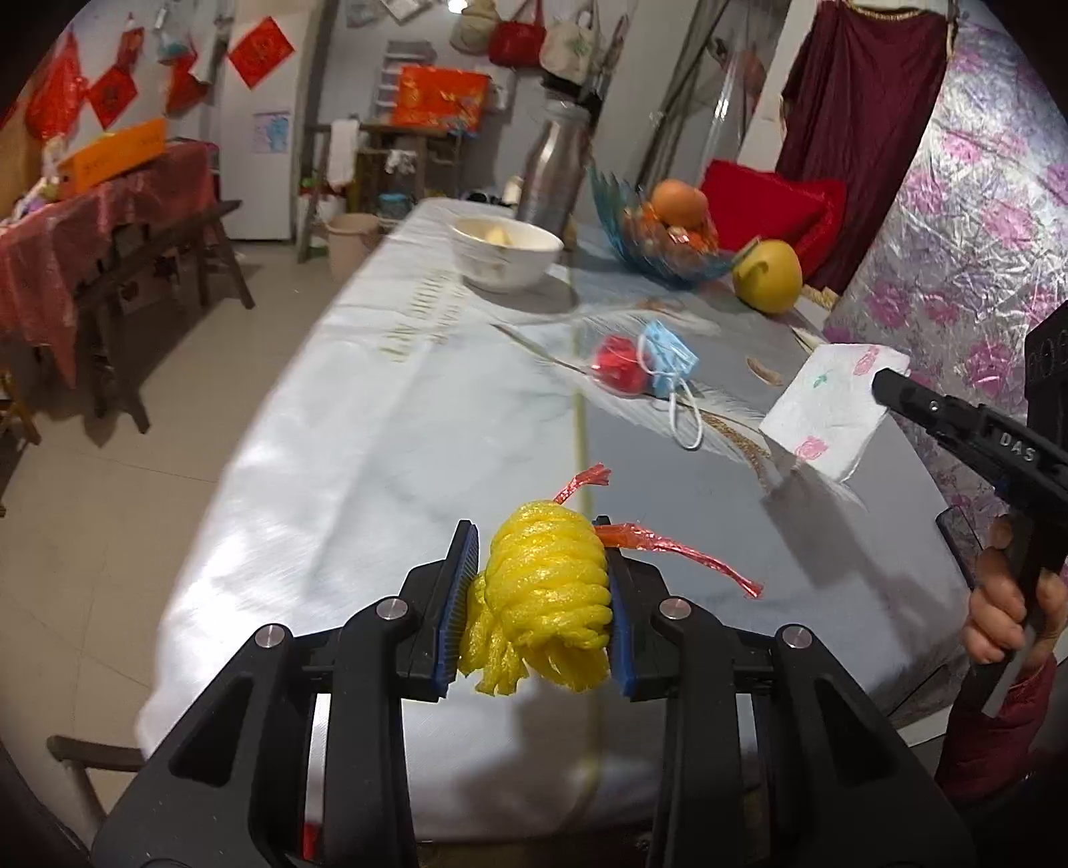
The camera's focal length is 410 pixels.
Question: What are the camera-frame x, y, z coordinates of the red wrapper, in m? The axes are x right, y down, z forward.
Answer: (0.063, -0.048, 0.309)

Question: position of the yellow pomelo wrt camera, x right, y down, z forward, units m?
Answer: (0.373, -0.245, 0.551)

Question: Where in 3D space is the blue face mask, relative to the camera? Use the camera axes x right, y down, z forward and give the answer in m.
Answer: (0.107, -0.054, 0.318)

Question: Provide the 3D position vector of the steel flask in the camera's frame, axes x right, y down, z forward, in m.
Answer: (0.023, -0.311, 0.423)

